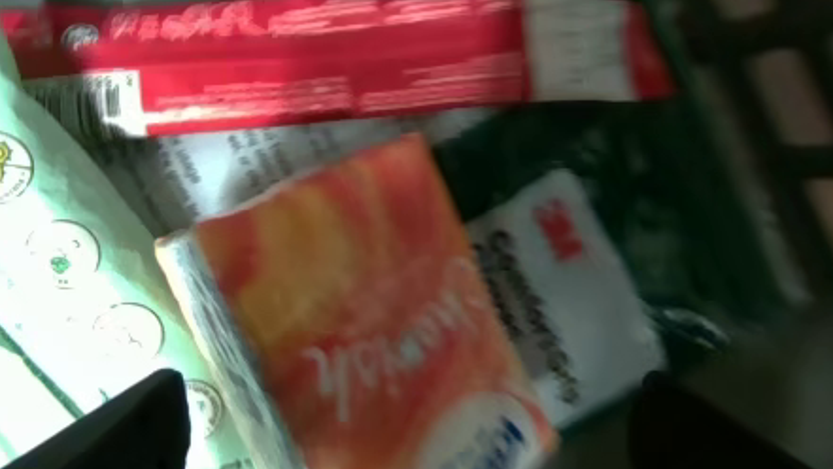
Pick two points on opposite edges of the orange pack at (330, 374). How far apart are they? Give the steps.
Physical size ~ 5.1 cm
Edges: (235, 417), (490, 303)
Size in the image = sqrt((490 - 235)**2 + (417 - 303)**2) = 279 px
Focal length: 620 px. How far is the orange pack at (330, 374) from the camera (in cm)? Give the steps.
Distance = focal length * physical size / size in the image = 620 * 5.1 / 279 = 11.3 cm
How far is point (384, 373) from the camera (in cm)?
10.5
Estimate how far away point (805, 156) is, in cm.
15.0
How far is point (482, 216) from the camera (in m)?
0.146
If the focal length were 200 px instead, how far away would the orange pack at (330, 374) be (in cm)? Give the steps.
Distance = focal length * physical size / size in the image = 200 * 5.1 / 279 = 3.7 cm
